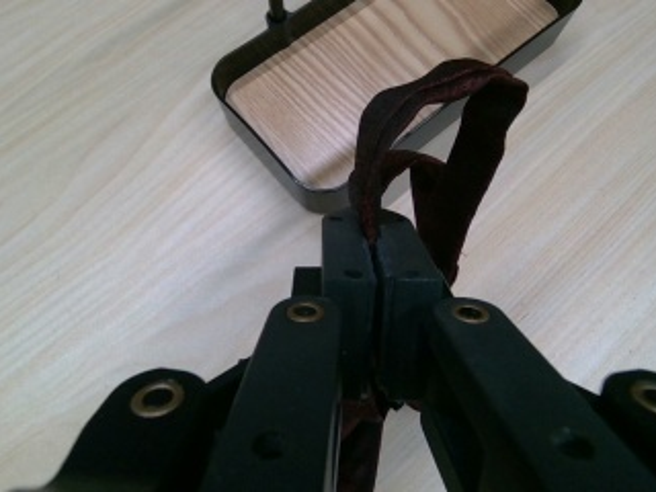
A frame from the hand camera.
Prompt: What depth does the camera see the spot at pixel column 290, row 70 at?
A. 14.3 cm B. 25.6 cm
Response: B

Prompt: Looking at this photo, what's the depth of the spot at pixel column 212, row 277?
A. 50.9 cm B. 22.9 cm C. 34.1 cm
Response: B

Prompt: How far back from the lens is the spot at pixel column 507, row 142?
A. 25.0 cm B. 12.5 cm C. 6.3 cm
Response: A

